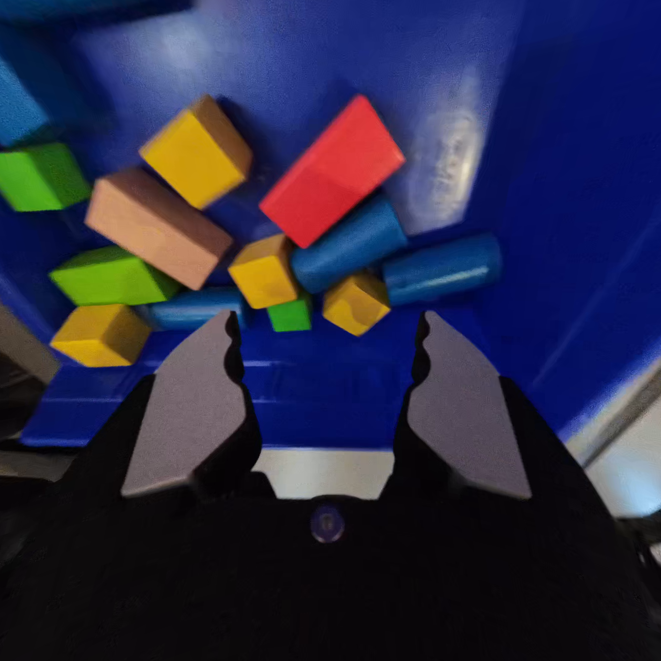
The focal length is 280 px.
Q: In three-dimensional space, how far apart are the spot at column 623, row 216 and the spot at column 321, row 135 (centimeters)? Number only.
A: 12.7
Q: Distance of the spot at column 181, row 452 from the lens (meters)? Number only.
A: 0.064
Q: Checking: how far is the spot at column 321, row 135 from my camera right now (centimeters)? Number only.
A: 13.9
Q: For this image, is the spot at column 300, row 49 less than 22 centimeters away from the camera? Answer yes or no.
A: yes
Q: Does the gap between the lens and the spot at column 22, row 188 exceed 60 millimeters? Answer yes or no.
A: yes
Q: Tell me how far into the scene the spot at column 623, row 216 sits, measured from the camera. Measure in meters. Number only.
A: 0.091
